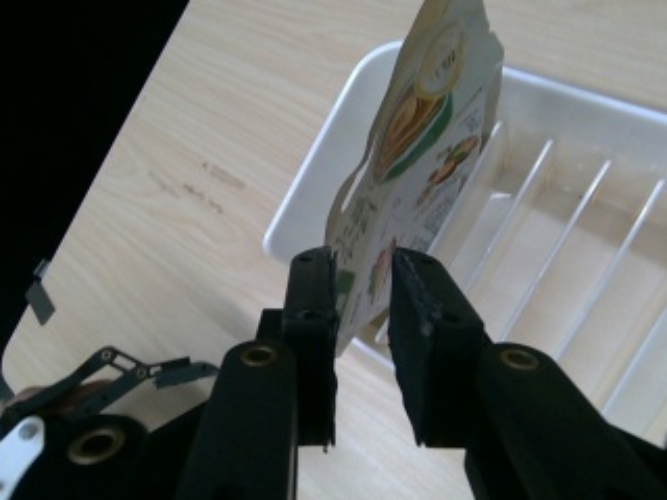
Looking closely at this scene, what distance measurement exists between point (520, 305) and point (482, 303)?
0.021 metres

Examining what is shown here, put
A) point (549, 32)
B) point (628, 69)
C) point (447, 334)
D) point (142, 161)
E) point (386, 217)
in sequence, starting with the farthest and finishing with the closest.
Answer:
point (142, 161) → point (549, 32) → point (628, 69) → point (386, 217) → point (447, 334)

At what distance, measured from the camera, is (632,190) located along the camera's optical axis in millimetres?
220

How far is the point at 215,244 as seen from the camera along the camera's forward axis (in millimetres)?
355

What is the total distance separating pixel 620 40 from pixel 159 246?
0.351m

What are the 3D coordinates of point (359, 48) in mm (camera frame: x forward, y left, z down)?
(330, -19, -146)

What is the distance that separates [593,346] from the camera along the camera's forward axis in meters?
0.242

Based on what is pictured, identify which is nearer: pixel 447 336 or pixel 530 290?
pixel 447 336

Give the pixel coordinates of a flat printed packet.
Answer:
[417,157]

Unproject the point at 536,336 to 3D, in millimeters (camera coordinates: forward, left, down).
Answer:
(253, -112, 48)

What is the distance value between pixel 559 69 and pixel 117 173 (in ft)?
1.201

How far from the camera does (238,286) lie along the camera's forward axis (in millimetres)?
339

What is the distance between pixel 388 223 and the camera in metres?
0.172

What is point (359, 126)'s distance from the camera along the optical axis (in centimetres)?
24.0

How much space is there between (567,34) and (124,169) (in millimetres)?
366

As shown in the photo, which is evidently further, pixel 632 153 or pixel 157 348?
pixel 157 348

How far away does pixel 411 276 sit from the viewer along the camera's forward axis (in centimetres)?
9.3

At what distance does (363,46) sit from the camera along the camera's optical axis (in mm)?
328
